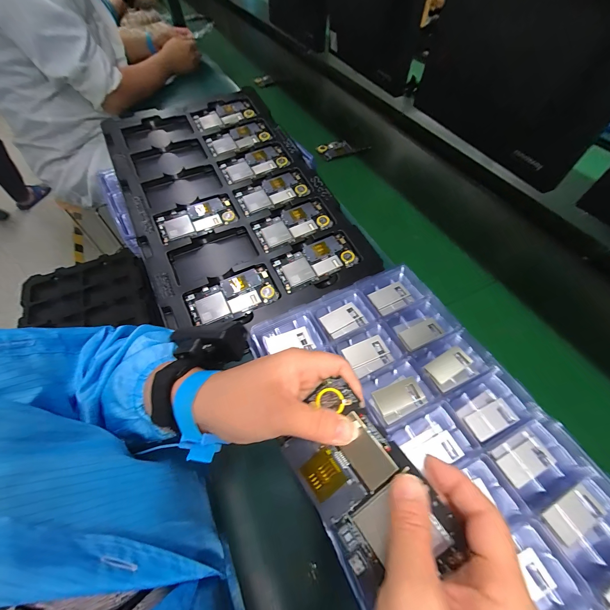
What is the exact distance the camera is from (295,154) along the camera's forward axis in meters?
0.556

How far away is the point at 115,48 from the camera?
825mm

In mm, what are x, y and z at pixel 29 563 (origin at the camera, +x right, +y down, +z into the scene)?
(-140, 131, 144)

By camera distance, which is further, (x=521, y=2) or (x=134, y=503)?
(x=521, y=2)

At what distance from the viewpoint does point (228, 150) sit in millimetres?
565

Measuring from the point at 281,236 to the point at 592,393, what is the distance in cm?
61.7

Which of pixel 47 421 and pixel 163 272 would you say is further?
pixel 163 272

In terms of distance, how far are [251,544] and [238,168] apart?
1.867ft

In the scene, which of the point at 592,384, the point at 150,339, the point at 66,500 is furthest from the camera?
the point at 592,384

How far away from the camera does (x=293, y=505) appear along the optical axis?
0.318 meters

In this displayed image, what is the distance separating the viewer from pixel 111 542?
17.0cm

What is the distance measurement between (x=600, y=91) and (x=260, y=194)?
52.3cm

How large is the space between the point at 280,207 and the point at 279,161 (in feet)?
0.374

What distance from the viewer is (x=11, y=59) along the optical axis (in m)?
0.643

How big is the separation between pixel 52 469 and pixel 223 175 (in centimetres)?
50.3

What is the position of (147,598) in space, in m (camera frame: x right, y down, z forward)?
(-0.098, 0.182, 0.176)

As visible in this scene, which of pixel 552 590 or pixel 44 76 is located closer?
pixel 552 590

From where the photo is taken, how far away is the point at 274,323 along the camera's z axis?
11.85 inches

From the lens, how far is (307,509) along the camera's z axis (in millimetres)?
316

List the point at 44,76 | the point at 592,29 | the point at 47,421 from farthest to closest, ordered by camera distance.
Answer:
the point at 44,76
the point at 592,29
the point at 47,421

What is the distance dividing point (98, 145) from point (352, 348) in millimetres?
968

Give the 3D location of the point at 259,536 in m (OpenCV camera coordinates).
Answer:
(-0.049, 0.246, 0.302)

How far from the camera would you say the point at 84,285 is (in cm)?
85.3
